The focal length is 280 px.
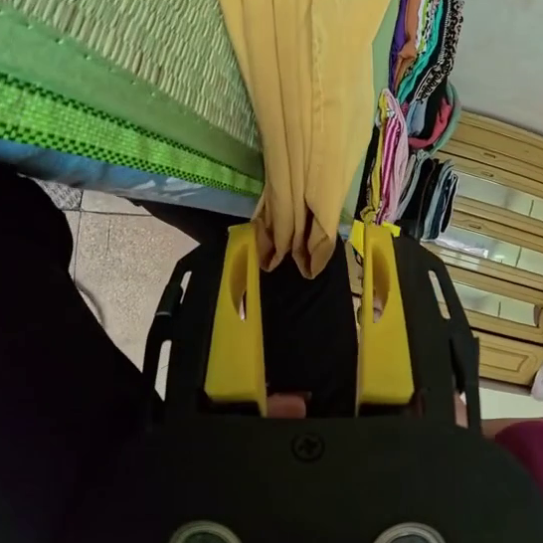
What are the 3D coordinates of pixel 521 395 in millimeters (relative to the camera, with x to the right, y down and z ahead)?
(2055, 1153, 1660)

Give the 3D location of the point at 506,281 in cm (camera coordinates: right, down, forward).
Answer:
(185.0, 14.3, 173.4)

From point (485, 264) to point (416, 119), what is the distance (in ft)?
4.17

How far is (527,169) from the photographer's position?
4.917 ft

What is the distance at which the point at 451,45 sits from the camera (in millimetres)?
693

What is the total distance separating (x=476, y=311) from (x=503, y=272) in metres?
0.38

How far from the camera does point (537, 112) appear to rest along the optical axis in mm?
1200

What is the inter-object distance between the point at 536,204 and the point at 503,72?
3.654 ft

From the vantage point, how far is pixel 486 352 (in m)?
1.82

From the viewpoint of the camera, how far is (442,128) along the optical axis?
1.34 metres

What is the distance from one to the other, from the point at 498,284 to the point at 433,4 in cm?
201.7

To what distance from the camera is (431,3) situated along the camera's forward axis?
0.66 m

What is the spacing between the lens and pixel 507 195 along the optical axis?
1626 mm

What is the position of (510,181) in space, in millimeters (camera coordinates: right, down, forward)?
(1841, -650, 1579)

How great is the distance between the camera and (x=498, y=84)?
1162 millimetres

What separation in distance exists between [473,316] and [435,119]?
1.52m

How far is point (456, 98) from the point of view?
129.3cm
